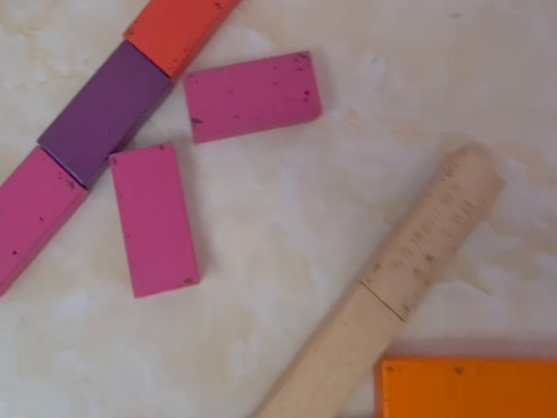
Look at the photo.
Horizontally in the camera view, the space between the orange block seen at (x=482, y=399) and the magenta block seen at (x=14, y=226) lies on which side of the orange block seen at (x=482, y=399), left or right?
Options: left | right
left
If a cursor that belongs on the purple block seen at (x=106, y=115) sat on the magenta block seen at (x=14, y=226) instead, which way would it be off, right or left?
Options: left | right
left
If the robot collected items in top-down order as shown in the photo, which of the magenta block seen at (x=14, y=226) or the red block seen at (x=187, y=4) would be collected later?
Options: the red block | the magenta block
the magenta block
